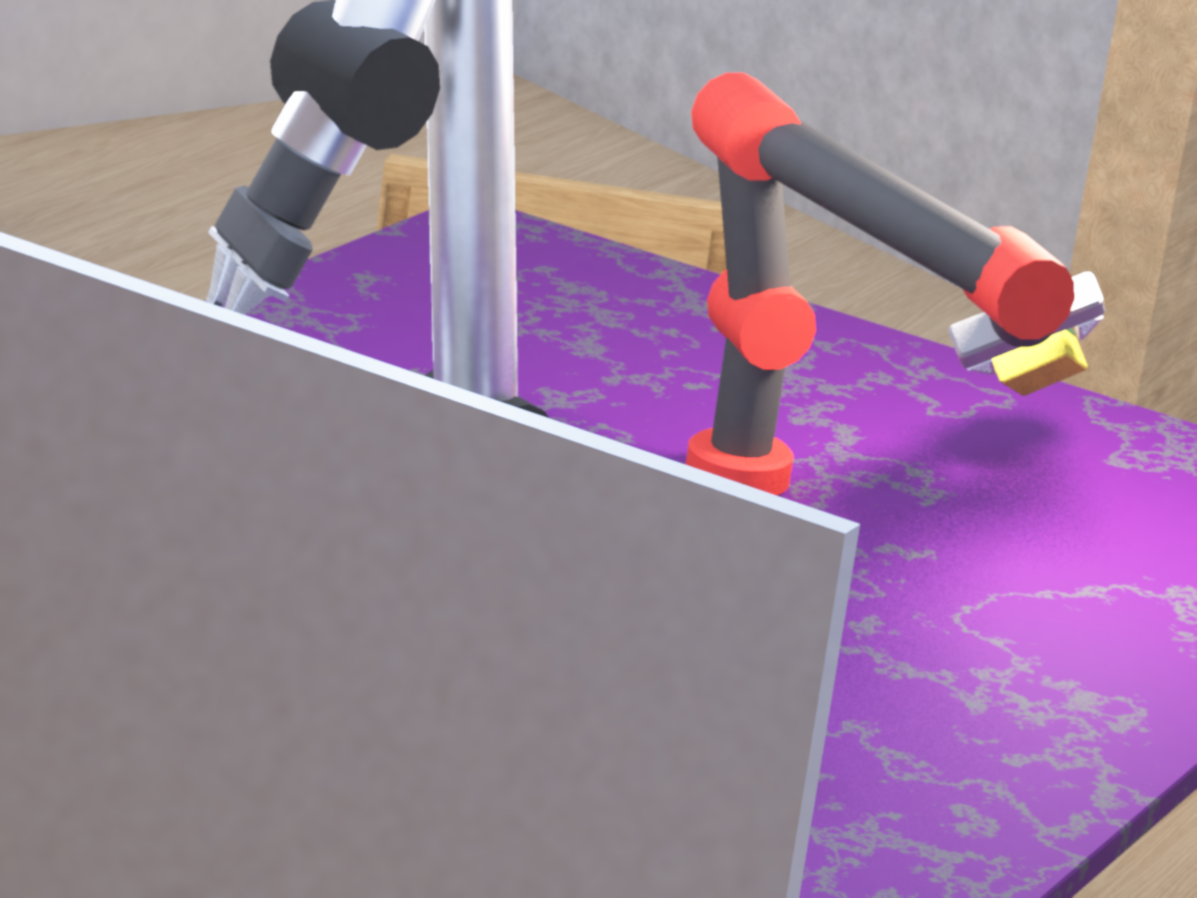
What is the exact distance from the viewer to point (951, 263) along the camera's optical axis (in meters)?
3.544

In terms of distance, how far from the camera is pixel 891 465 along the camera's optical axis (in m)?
3.871

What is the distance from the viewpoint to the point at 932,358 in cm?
415.3

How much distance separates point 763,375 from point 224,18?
12.973 feet

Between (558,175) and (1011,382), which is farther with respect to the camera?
(558,175)

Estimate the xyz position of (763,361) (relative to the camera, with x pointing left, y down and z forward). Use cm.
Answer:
(-14.8, -7.9, 370.0)

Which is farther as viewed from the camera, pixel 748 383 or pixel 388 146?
pixel 748 383

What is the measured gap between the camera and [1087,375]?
5314 mm

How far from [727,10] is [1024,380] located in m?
3.741

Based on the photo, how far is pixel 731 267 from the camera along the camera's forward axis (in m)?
3.687

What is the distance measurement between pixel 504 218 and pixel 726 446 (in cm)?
48.2

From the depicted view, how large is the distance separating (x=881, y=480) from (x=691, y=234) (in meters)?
0.975

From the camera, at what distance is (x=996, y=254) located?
3528 millimetres

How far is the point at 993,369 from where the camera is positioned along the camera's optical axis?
3809mm

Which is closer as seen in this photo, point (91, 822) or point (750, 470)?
point (91, 822)

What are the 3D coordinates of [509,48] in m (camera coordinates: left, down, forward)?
(0.071, -0.320, 3.290)

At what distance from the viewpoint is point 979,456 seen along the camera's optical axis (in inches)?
154.37
